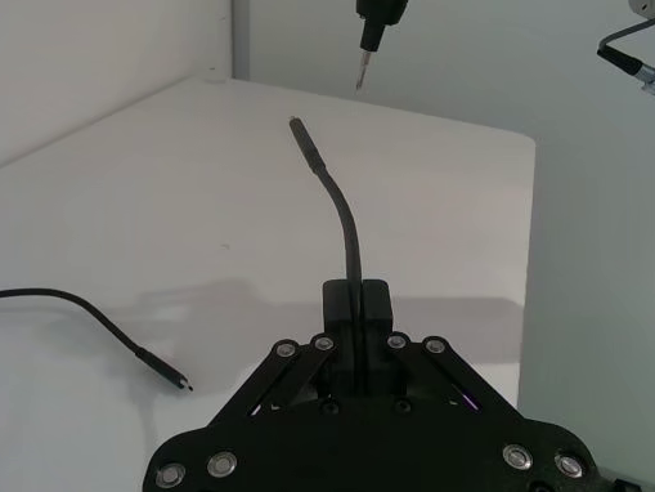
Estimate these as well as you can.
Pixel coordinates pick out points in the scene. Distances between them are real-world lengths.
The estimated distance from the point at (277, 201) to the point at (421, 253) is 152 mm.
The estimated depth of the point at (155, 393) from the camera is 304 mm.
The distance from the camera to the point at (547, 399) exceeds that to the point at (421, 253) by 565 mm.
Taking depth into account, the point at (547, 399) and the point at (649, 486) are 291 mm apart.
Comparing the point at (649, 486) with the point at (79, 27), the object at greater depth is the point at (649, 486).
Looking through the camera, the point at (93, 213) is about 461 mm away.
